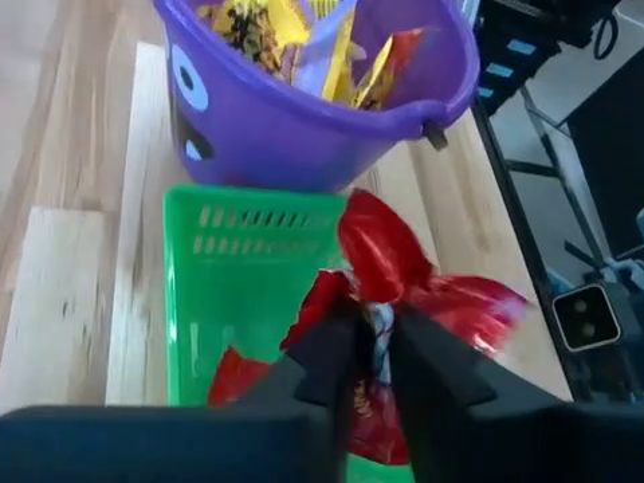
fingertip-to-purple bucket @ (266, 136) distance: 11.5 centimetres
